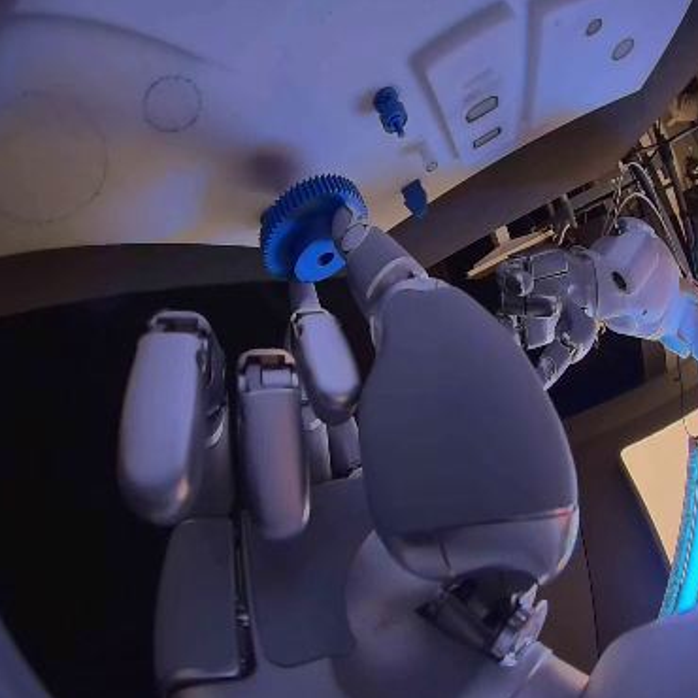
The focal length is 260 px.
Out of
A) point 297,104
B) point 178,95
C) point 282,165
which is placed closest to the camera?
point 178,95

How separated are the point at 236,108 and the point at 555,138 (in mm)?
311

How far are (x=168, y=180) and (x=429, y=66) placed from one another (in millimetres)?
136

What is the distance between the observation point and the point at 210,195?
12.5 centimetres

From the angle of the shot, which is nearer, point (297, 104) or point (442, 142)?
point (297, 104)

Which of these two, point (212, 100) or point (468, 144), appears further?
point (468, 144)

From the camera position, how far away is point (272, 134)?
10.7cm

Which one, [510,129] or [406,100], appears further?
[510,129]

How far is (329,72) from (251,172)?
63 mm

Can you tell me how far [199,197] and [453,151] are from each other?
190mm

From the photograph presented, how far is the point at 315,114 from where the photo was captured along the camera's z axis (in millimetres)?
105

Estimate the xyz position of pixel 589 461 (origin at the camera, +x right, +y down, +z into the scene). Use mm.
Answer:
(2107, 855, 1550)

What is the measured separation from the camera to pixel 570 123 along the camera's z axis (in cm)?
15.6

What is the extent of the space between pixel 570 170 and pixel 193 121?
0.51m

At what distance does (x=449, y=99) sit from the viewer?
107 millimetres

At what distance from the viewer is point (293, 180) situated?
0.482 feet

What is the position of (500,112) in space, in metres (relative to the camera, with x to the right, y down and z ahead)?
(0.102, -0.130, 0.123)

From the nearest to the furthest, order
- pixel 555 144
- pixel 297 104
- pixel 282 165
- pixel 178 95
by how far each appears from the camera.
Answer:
1. pixel 178 95
2. pixel 297 104
3. pixel 282 165
4. pixel 555 144

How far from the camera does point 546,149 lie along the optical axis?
0.20 metres

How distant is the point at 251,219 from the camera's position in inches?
6.57

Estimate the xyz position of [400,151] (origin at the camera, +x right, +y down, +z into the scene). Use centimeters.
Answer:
(3.6, -11.2, 15.6)

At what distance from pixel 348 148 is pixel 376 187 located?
60mm

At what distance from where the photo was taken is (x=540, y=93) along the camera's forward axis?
10.7 centimetres
